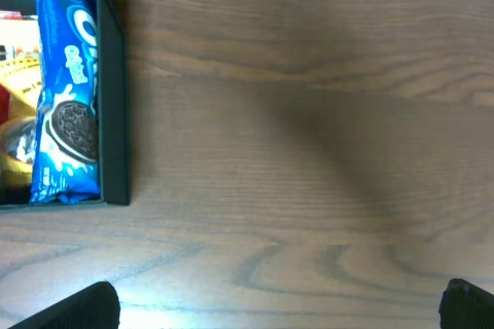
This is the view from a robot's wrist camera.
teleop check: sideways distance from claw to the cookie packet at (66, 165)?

left 14.9 centimeters

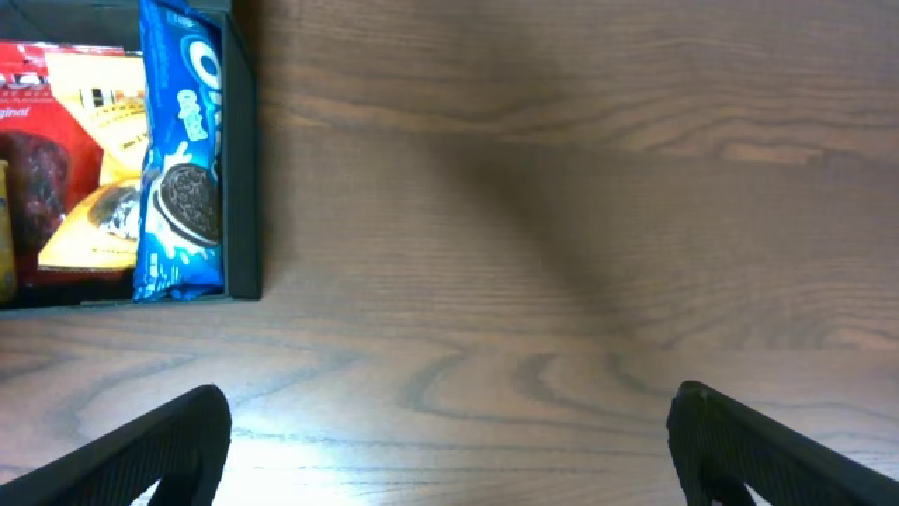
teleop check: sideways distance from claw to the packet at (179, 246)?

left 14.3 centimeters

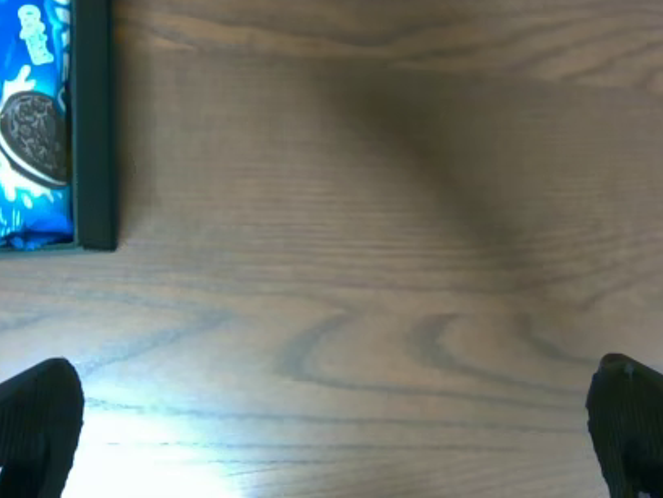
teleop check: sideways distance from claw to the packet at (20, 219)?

left 14.3 centimeters

